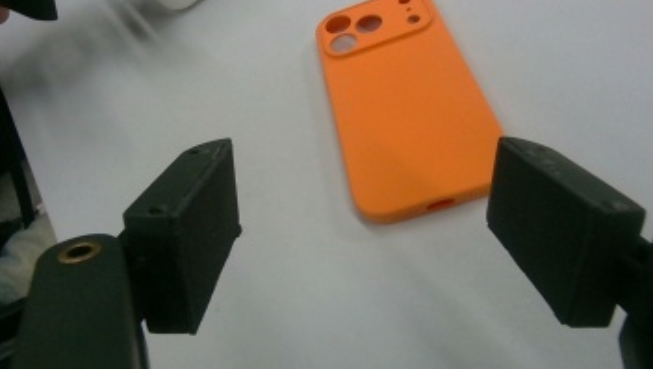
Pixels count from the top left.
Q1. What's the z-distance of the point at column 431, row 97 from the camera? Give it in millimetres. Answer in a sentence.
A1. The camera depth at the point at column 431, row 97 is 197 mm.

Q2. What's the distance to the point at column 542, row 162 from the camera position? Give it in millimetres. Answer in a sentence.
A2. The distance from the camera to the point at column 542, row 162 is 88 mm.

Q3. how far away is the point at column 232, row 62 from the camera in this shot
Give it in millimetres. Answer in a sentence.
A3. The point at column 232, row 62 is at a depth of 282 mm.

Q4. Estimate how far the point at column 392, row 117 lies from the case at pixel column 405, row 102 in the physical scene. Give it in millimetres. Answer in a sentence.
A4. The distance separating the case at pixel column 405, row 102 and the point at column 392, row 117 is roughly 11 mm.

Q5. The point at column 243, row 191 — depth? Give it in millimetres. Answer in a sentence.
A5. In camera coordinates, the point at column 243, row 191 has a depth of 219 mm.

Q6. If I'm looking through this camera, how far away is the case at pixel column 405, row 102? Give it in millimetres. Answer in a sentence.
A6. From the lens, the case at pixel column 405, row 102 is about 201 mm away.

